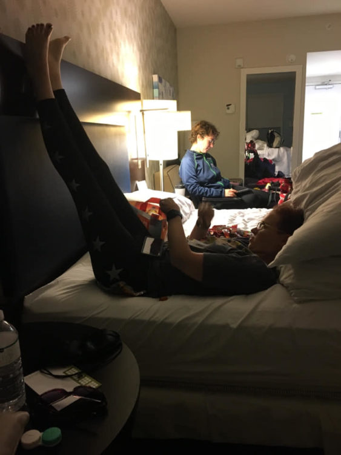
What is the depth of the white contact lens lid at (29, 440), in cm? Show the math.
Endpoints: (20, 439), (41, 439)
True size ≈ 3.5 cm
Size in the image = 41 − 20 = 21 px
Focal length ≈ 360 px
Distance = focal length × true size ÷ size in the image = 360 × 3.5 ÷ 21 = 60.0 cm
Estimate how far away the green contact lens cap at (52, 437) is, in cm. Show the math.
Endpoints: (41, 437), (62, 437)
True size ≈ 3.6 cm
Size in the image = 62 − 41 = 21 px
Distance = focal length × true size ÷ size in the image = 360 × 3.6 ÷ 21 = 61.7 cm
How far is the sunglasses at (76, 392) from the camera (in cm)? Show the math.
Endpoints: (40, 396), (103, 394)
True size ≈ 12.9 cm
Size in the image = √((103 − 40)² + (396 − 394)²) = 63 px
Distance = focal length × true size ÷ size in the image = 360 × 12.9 ÷ 63 = 73.7 cm
